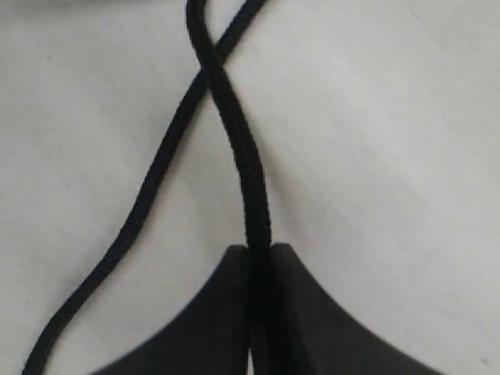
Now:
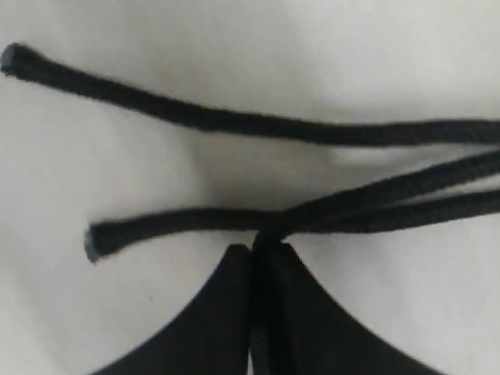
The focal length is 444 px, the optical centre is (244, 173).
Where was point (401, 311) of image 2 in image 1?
[36, 156]
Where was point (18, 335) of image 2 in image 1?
out of view
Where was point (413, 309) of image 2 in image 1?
[44, 152]
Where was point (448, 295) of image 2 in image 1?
[62, 132]
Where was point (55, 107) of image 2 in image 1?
out of view
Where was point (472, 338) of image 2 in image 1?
[95, 161]
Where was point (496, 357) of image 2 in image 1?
[119, 171]
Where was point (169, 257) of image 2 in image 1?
out of view
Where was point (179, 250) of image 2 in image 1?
out of view
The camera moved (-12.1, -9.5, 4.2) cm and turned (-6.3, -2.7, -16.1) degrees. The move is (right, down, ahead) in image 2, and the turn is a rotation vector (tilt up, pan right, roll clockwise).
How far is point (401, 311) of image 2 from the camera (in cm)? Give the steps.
In image 1: (36, 156)
Lens distortion: small
With the camera's turn undone = (36, 156) rotated by (6.3, 2.7, 16.1) degrees = (77, 54)
Shift in x = 77 − 401 = -324 px
Pixels from centre = 77 − 244 = -167 px
Depth = (focal length × move right − pixels from centre × move ahead) / shift = (444 × (-12.1) − (-167) × 4.2) / (-324) = (-5372.4 − (-701.4)) / (-324) = -4671 / (-324) = 14.4 cm
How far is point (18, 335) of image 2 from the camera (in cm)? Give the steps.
In image 1: out of view, so can't triangulate
Depth ≈ 16.0 cm
